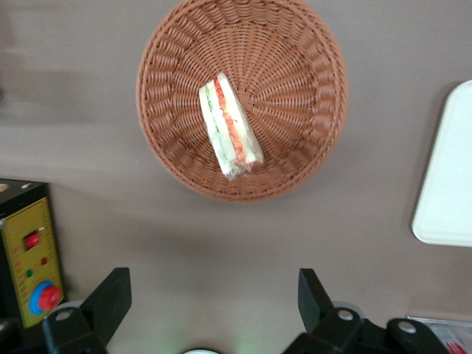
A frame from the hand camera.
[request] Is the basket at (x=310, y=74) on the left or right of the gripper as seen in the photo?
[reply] right
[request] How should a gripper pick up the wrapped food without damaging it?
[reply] Grip it gently by its sides with light force so that it doesn't get squashed.
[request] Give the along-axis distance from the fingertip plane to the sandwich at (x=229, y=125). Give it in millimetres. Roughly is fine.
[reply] 229
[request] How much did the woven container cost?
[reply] I can't tell its price from the photo.
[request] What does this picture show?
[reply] A view from above of a grey surface with a wrapped sandwich in a round brown wicker basket, a yellow and black control box with a red button on the left, part of a white object on the right, and black gripper fingers at the bottom.
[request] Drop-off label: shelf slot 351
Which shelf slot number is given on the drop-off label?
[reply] The label gives shelf slot 351.
